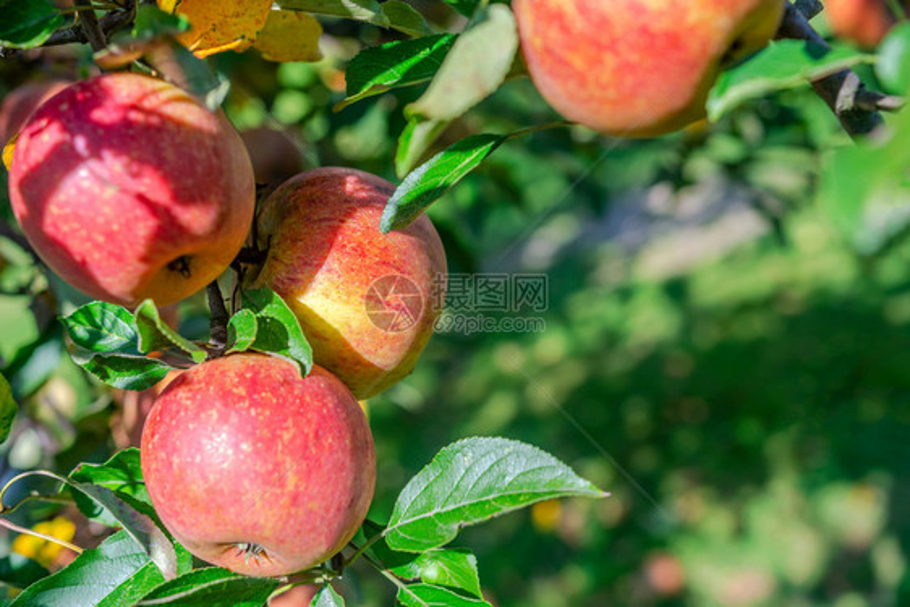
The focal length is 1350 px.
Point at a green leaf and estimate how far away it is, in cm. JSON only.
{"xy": [476, 489], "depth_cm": 46.5}
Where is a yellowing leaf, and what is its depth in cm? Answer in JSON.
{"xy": [290, 38], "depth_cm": 50.5}
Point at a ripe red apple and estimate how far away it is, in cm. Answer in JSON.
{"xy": [133, 190], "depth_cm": 41.5}
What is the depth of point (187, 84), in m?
0.430
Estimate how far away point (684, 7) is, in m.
0.383
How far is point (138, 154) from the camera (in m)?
0.415
